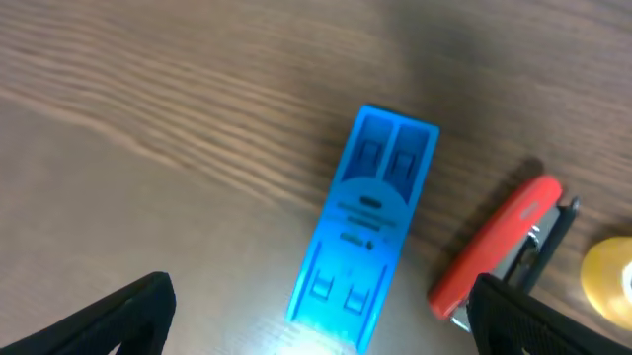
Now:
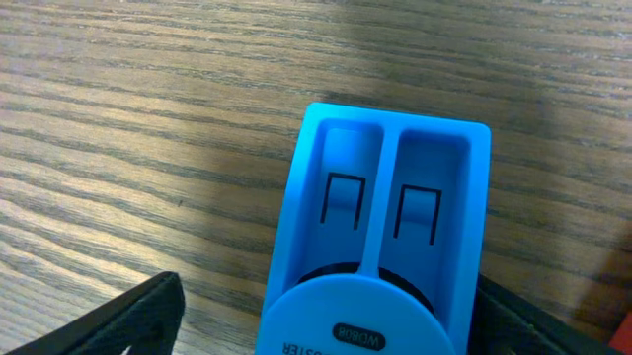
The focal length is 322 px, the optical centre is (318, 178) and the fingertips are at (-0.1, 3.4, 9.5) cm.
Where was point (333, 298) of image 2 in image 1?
[360, 186]
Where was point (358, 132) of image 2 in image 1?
[382, 122]
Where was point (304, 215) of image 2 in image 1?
[351, 159]
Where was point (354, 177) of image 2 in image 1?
[376, 143]
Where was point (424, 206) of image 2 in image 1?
[406, 162]
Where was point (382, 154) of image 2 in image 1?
[390, 135]
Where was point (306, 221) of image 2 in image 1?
[351, 162]
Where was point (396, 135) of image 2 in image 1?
[398, 127]
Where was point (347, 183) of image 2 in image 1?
[371, 147]
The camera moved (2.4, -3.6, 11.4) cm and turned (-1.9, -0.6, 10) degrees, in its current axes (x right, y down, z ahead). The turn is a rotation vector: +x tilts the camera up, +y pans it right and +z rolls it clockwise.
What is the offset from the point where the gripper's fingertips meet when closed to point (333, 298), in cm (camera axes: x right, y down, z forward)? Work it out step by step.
Match in image 1: (360, 186)
Lens distortion: small
Without the rotation = (360, 186) rotated by (1.9, 0.6, -10) degrees = (363, 168)
Parallax in y = 168 - 298 = -130 px
Pixels from centre = 168 - 178 = -10 px
Depth = (focal length · move down - pixels from centre · move ahead) / parallax = (322 · (-3.6) - (-10) · 11.4) / (-130) = (-1159.2 - (-114)) / (-130) = -1045.2 / (-130) = 8.0 cm
Right of the camera = (x - centre x) · depth / focal length = (333 - 318) · 8.0 / 322 = 0.4 cm
Down from the camera = (y - centre y) · depth / focal length = (298 - 178) · 8.0 / 322 = 3.0 cm
From the fingertips = (right, down, depth) - fingertips = (0.4, 3.0, 8.0) - (-0.1, 3.4, 9.5) = (0.5, -0.4, -1.5) cm
Between the fingers? yes
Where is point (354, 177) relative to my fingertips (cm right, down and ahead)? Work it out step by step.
Match in image 1: (376, 143)
Lens distortion: small
Without the rotation = (376, 143) rotated by (1.9, 0.6, -10) degrees = (372, 122)
Parallax in y = 122 - 177 = -55 px
Pixels from centre = 122 - 178 = -56 px
Depth = (focal length · move down - pixels from centre · move ahead) / parallax = (322 · (-3.6) - (-56) · 11.4) / (-55) = (-1159.2 - (-638.4)) / (-55) = -520.8 / (-55) = 9.5 cm
Right of the camera = (x - centre x) · depth / focal length = (354 - 318) · 9.5 / 322 = 1.1 cm
Down from the camera = (y - centre y) · depth / focal length = (177 - 178) · 9.5 / 322 = 0.0 cm
From the fingertips = (right, down, depth) - fingertips = (1.1, 0.0, 9.5) - (-0.1, 3.4, 9.5) = (1.2, -3.4, 0.0) cm
Between the fingers? no
